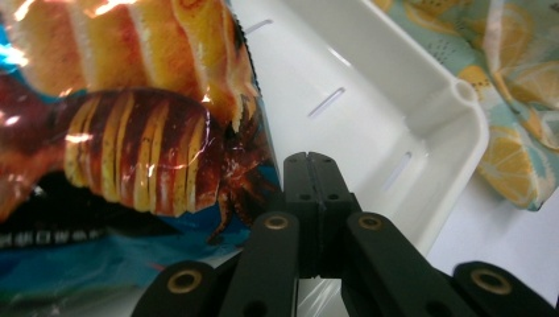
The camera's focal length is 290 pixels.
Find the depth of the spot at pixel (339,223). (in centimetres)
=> Estimated at 7.9 centimetres.
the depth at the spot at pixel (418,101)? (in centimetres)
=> Its depth is about 16.5 centimetres.
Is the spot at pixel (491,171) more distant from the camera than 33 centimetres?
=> no
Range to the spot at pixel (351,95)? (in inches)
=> I'd say 6.8 inches.
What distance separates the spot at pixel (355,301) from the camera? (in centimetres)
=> That's 7.2 centimetres.
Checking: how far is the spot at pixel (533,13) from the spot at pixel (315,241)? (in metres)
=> 0.166 metres
